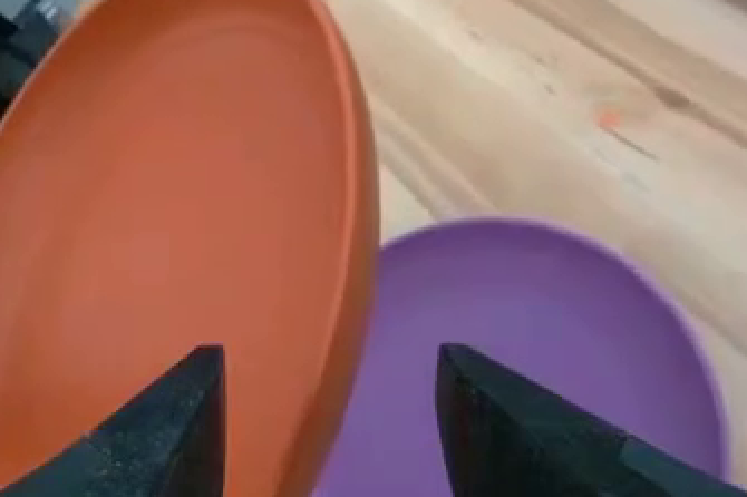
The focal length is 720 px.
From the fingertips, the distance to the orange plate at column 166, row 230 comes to eleven centimetres.
